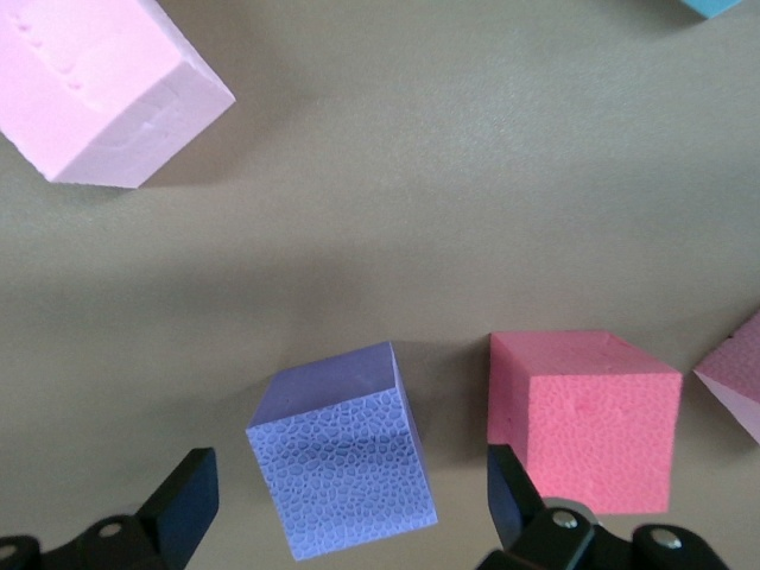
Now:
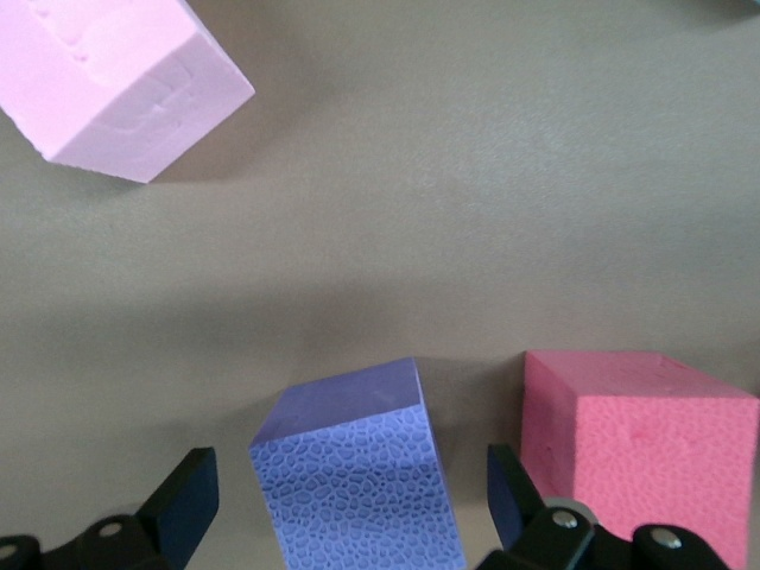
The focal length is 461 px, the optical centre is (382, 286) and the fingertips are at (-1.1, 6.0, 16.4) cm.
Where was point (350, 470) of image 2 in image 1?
[336, 445]
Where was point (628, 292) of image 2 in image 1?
[581, 278]
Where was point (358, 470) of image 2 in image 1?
[342, 445]
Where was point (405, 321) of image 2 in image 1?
[382, 309]
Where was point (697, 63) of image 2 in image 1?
[643, 68]
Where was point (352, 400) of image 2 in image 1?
[335, 384]
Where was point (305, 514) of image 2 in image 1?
[298, 484]
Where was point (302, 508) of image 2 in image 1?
[295, 479]
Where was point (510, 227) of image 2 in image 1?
[475, 222]
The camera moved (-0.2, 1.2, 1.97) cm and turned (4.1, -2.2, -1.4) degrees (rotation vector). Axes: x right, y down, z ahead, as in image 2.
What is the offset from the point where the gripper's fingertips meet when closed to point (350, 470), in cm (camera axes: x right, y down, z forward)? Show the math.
Same point in image 1: (336, 445)
Lens distortion: small
With the camera's turn undone = (336, 445) rotated by (-4.1, 2.2, 1.4) degrees = (348, 481)
Parallax in y = 481 - 470 = 11 px
Pixels from centre = 481 - 286 = 195 px
Depth = (focal length * move down - pixels from centre * move ahead) / parallax = (461 * 1.2 - 195 * 1.97) / 11 = (553.2 - 384.15) / 11 = 169.05 / 11 = 15.4 cm
Right of the camera = (x - centre x) * depth / focal length = (350 - 382) * 15.4 / 461 = -1.1 cm
Down from the camera = (y - centre y) * depth / focal length = (470 - 286) * 15.4 / 461 = 6.1 cm
Offset = (right, down, depth) - fingertips = (-1.1, 6.1, 15.4) - (-1.1, 6.0, 16.4) = (0.0, 0.1, -1.0) cm
Would the fingertips close on that exact spot? yes
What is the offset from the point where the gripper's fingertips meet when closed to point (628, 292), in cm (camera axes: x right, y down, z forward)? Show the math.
Same point in image 1: (581, 278)
Lens distortion: small, but the point shifts too little to triangulate reliably
Depth by eye ~ 20.4 cm
Right of the camera = (x - centre x) * depth / focal length = (628 - 382) * 20.4 / 461 = 10.9 cm
Down from the camera = (y - centre y) * depth / focal length = (292 - 286) * 20.4 / 461 = 0.3 cm
Offset = (right, down, depth) - fingertips = (10.9, 0.3, 20.4) - (-1.1, 6.0, 16.4) = (12.0, -5.7, 4.0) cm
Would the fingertips close on that exact spot? no
